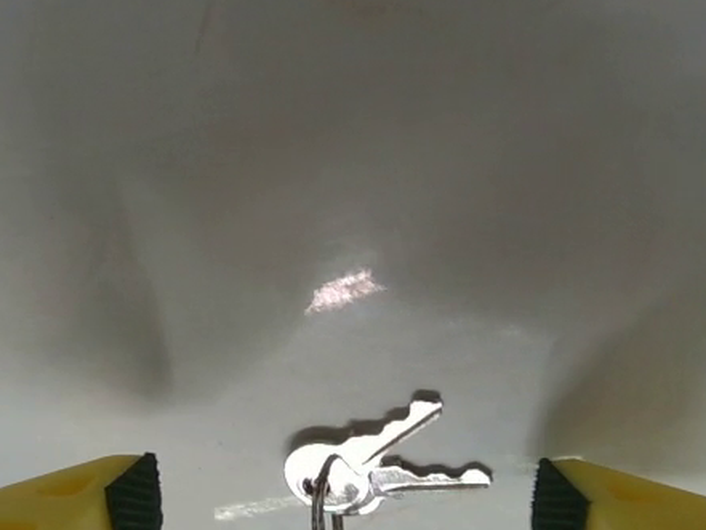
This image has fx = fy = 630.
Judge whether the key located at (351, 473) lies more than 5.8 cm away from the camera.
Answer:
yes
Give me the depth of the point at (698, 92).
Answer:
roughly 6.7 cm
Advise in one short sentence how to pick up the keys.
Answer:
Grip them firmly by their rounded heads, since they are thin and lie flat on the surface.
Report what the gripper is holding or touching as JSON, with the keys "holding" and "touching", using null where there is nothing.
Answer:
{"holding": null, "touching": null}
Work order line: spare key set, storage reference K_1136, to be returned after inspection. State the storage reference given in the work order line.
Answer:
K_1136
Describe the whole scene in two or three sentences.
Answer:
Two silvery metal keys joined by a ring lie on a plain grey surface, near the bottom of the view. Yellow gripper fingers with black ridged tips reach in from the lower left and lower right. A bright patch of reflected light shows near the middle of the surface.
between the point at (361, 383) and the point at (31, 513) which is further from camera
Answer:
the point at (361, 383)
